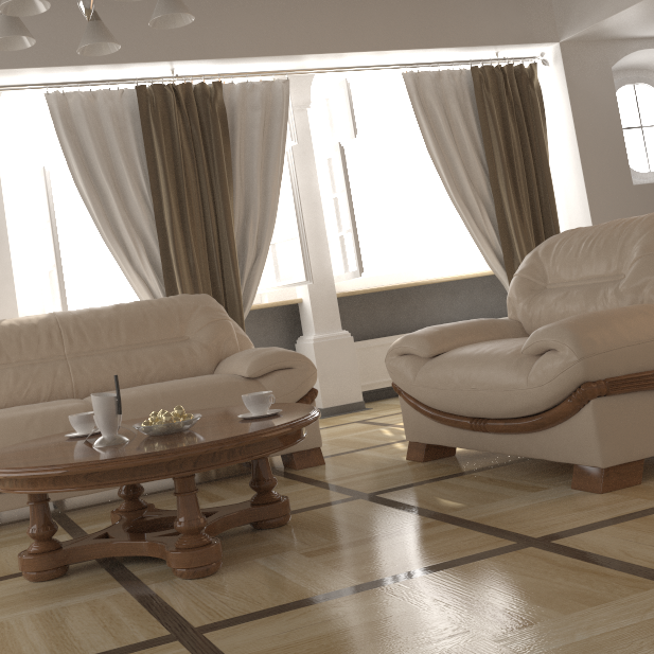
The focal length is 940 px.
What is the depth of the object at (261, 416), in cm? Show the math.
Edges: (237, 417), (282, 411)
Actual size ≈ 14.9 cm
Apparent size = √((282 - 237)² + (417 - 411)²) = 45 px
Distance from the camera = focal length × actual size / apparent size = 940 × 14.9 / 45 = 311.2 cm
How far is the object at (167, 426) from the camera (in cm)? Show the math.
Edges: (135, 429), (202, 416)
Actual size ≈ 21.8 cm
Apparent size = √((202 - 135)² + (429 - 416)²) = 68 px
Distance from the camera = focal length × actual size / apparent size = 940 × 21.8 / 68 = 301.4 cm
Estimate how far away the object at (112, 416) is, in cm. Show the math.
Edges: (114, 375), (125, 443)
Actual size ≈ 21.8 cm
Apparent size = √((125 - 114)² + (443 - 375)²) = 69 px
Distance from the camera = focal length × actual size / apparent size = 940 × 21.8 / 69 = 297.0 cm
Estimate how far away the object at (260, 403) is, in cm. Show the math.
Edges: (241, 398), (274, 398)
Actual size ≈ 11.0 cm
Apparent size = 274 - 241 = 33 px
Distance from the camera = focal length × actual size / apparent size = 940 × 11.0 / 33 = 313.3 cm
